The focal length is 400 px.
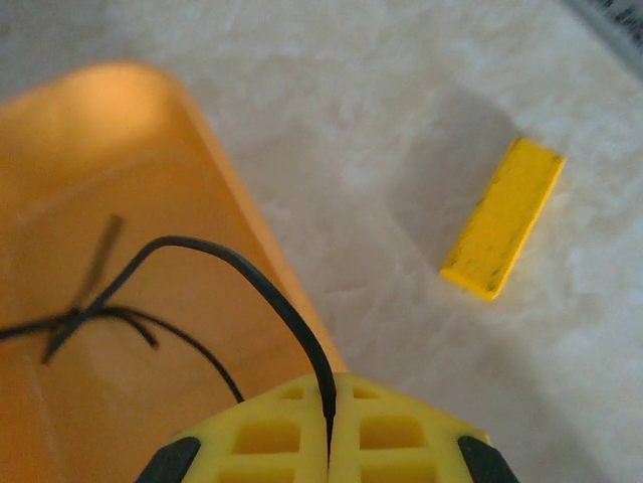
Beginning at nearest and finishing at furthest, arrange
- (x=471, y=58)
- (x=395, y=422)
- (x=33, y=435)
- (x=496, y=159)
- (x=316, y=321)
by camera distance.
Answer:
(x=395, y=422) < (x=316, y=321) < (x=33, y=435) < (x=496, y=159) < (x=471, y=58)

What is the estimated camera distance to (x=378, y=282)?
21.4cm

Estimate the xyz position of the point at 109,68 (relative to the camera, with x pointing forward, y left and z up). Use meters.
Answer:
(0.194, 0.106, 0.088)

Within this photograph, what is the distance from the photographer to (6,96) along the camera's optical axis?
280 mm

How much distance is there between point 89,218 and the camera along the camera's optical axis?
0.237 m

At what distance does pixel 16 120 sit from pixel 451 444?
0.791 ft

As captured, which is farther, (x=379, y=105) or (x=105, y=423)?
(x=379, y=105)

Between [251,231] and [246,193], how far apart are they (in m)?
0.017

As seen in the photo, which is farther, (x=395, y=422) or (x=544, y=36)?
(x=544, y=36)

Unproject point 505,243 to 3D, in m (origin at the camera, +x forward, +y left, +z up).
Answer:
(0.200, -0.093, 0.001)

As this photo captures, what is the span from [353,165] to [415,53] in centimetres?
9.5

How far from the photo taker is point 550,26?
262 mm

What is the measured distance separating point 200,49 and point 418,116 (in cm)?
16.2

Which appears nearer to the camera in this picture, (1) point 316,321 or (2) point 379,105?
(1) point 316,321

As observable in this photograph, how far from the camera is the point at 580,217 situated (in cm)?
21.7

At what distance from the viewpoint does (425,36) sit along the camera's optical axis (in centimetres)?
26.8

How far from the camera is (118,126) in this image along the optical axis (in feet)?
0.740

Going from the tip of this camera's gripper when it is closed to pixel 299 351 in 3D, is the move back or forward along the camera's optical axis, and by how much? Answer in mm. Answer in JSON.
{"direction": "forward", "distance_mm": 107}

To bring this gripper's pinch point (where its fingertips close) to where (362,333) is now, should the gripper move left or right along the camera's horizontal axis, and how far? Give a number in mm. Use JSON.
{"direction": "right", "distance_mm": 20}

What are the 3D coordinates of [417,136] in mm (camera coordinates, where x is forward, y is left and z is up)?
(242, -59, 67)

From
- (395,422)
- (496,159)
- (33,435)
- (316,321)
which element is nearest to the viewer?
(395,422)

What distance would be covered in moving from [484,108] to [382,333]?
0.506ft

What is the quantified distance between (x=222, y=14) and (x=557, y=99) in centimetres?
23.8

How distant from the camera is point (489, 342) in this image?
0.654ft

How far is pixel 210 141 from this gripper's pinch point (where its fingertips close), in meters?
0.124

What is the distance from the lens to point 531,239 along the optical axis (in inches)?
8.46

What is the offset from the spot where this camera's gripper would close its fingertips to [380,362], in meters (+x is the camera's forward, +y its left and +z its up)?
(0.107, -0.029, -0.024)
